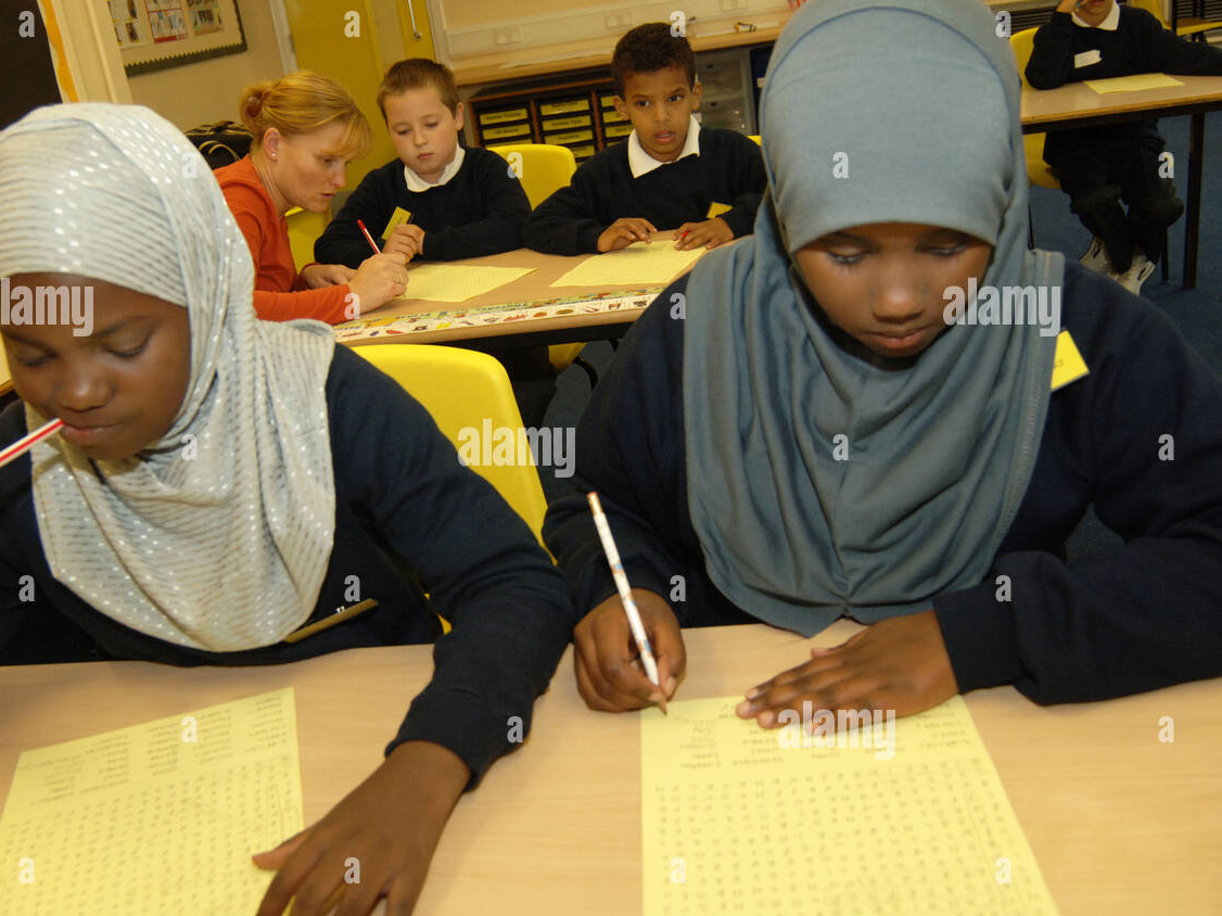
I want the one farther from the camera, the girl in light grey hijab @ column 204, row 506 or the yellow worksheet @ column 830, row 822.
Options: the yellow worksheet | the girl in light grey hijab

the girl in light grey hijab

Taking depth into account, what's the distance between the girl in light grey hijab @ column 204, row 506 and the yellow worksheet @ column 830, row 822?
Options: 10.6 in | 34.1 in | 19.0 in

19.0 in

